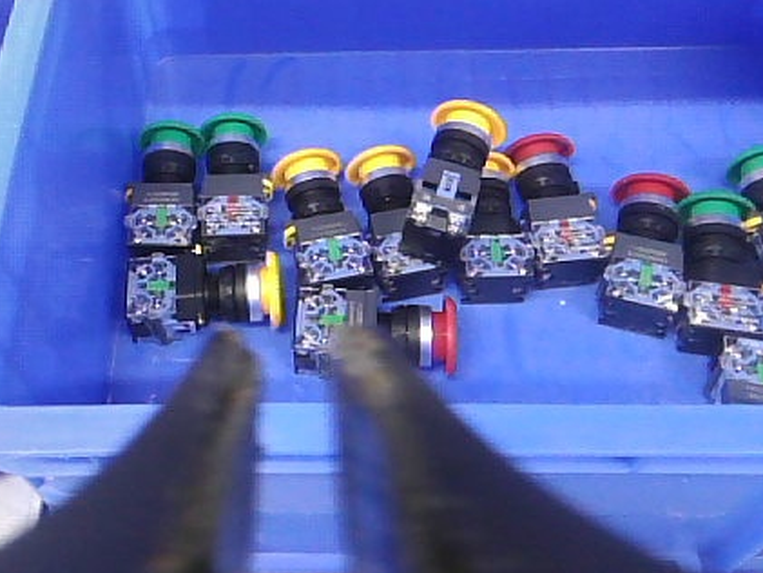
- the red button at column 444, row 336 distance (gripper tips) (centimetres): 30.3
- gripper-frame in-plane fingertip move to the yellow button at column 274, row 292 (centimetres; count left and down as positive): [+0.4, +12.3]
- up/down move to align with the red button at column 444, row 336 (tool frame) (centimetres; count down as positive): +13.5
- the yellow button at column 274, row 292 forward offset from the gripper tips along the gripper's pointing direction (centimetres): 28.1
